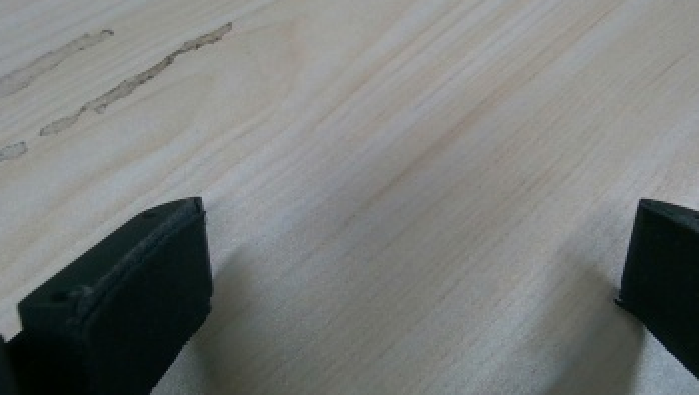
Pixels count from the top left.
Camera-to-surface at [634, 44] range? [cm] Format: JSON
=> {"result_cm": 13.0}
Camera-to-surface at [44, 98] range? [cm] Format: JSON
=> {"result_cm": 13.2}
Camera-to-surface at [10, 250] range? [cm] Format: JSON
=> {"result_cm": 11.3}
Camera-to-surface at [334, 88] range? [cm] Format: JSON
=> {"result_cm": 12.9}
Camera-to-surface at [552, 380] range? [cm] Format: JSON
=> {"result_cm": 9.3}
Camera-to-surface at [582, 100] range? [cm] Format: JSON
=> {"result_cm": 12.3}
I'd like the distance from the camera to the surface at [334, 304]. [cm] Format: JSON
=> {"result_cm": 10.3}
